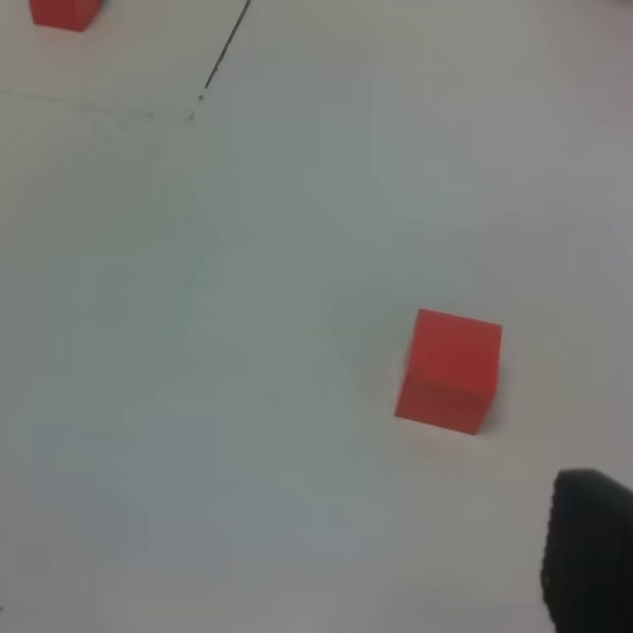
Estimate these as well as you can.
The physical width of the loose red cube at (449, 371) comes out to 41 millimeters.
